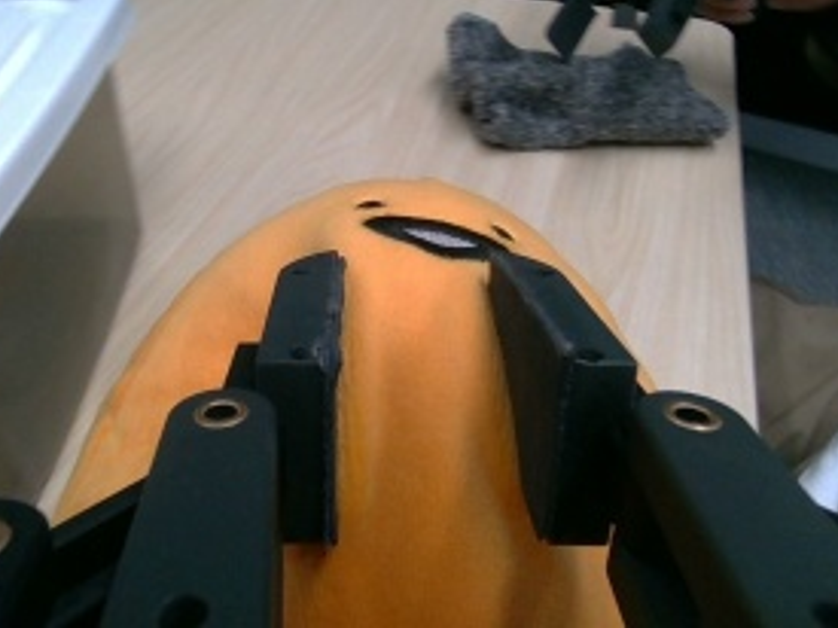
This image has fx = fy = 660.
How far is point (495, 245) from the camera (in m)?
0.135
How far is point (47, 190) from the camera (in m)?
0.254
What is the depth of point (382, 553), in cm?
8.9
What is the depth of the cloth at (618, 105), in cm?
41.5
